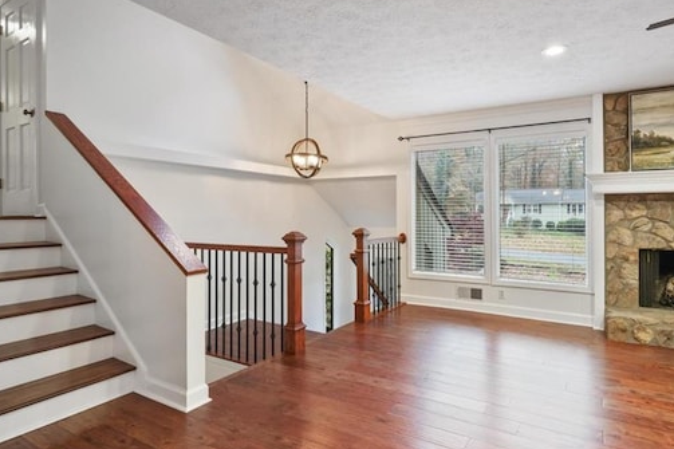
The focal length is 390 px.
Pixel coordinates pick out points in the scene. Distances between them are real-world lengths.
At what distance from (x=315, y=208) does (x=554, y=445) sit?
5.44 metres

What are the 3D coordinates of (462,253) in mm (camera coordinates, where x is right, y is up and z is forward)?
(1625, -370, 4936)

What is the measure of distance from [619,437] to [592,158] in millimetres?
2976

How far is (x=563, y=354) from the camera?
3383 millimetres

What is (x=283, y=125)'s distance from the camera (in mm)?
6269

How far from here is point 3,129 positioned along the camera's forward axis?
4.01 meters

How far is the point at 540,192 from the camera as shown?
441 centimetres

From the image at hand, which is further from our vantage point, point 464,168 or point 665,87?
point 464,168

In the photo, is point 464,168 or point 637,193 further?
point 464,168

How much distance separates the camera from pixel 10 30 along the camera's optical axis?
3.98 metres

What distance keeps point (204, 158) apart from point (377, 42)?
2958mm

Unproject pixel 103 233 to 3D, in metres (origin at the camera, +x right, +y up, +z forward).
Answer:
(-1.65, -0.06, 2.98)

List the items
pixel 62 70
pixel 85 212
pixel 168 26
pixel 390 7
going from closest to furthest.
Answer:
pixel 390 7, pixel 85 212, pixel 62 70, pixel 168 26

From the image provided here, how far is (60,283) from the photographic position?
10.2ft

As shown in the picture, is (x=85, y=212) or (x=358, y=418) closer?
(x=358, y=418)

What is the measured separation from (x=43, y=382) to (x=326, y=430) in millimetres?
1719

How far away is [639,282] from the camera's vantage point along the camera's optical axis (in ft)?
12.9

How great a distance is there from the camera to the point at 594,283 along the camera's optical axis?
410 centimetres

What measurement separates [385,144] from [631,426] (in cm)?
427

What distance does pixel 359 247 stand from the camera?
14.5ft

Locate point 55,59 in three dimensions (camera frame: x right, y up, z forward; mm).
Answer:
(-2475, 1471, 3651)

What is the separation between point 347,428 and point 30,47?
419 cm

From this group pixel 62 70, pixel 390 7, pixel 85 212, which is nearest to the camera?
pixel 390 7
